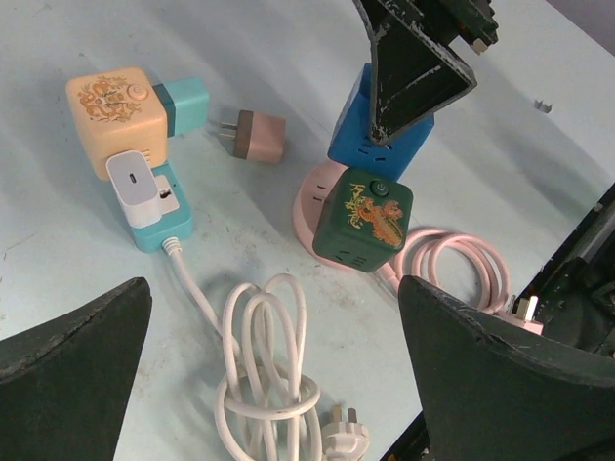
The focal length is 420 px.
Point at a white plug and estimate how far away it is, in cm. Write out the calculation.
Location: (133, 181)
Opposite edges: (122, 153), (150, 223)
Size in pixels = √((150 − 122)² + (223 − 153)²) = 75 px
Physical size ≈ 5.5 cm
Depth = focal length × physical size / size in pixels = 420 × 5.5 / 75 = 30.8 cm
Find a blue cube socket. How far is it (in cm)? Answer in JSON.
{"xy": [383, 160], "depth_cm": 31.9}
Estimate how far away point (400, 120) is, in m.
0.281
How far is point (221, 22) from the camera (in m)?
0.463
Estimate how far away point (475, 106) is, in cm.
48.5
